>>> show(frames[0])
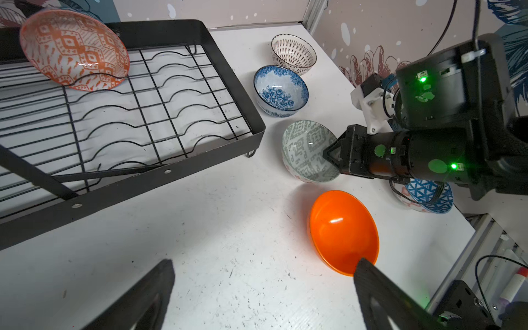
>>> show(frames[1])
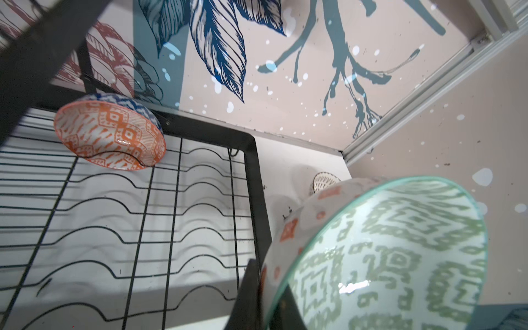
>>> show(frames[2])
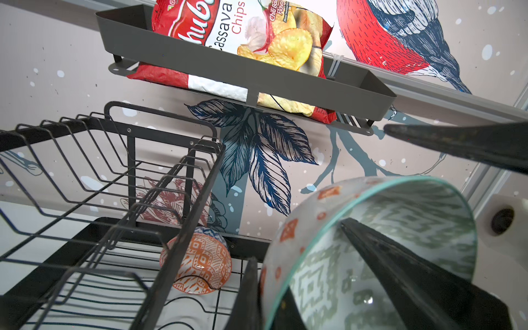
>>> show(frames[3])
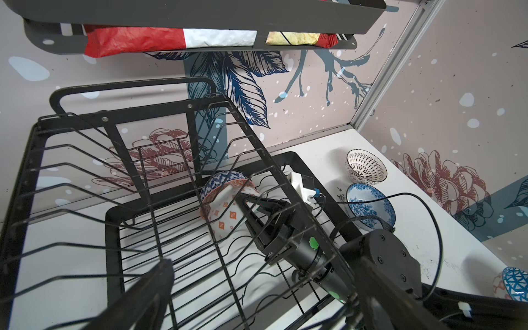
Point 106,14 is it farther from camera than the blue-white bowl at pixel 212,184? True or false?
false
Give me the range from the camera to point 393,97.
roughly 656 mm
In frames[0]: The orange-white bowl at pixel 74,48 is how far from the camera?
roughly 302 mm
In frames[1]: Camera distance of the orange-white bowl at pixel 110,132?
roughly 280 mm
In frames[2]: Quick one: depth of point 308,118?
roughly 276 mm
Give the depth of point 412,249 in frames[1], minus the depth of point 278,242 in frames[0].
-181 mm
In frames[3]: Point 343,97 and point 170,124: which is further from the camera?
point 343,97
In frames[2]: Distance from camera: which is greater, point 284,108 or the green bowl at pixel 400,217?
point 284,108
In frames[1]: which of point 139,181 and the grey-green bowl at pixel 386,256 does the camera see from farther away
point 139,181
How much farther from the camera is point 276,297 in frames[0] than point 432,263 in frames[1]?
150 mm
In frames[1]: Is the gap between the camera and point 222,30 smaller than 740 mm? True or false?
true
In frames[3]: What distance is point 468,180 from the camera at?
roughly 540 mm
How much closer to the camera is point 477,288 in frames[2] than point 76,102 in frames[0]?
215 mm
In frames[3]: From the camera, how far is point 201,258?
roughly 350 mm
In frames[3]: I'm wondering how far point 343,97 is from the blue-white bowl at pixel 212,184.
roughly 550 mm
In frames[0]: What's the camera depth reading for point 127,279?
roughly 231 mm
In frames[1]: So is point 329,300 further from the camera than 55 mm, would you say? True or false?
true
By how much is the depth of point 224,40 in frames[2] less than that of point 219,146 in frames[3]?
255 mm
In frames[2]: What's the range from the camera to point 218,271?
roughly 340 mm
